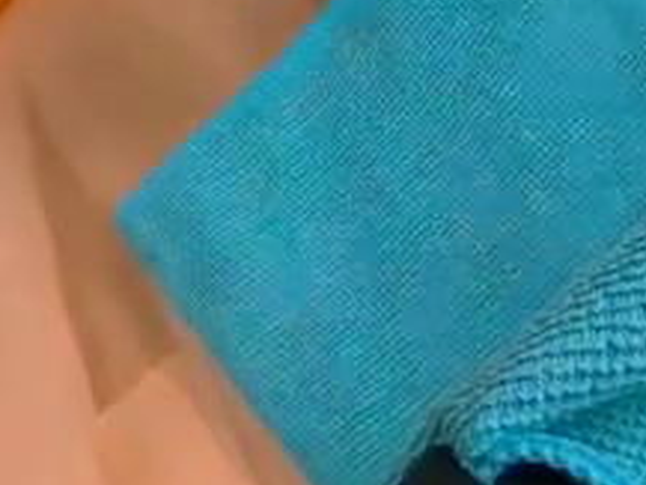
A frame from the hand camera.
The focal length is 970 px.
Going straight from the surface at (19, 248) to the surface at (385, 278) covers 12 centimeters.
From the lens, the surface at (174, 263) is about 25 centimeters away.
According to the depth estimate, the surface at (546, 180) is 20 centimeters from the camera.
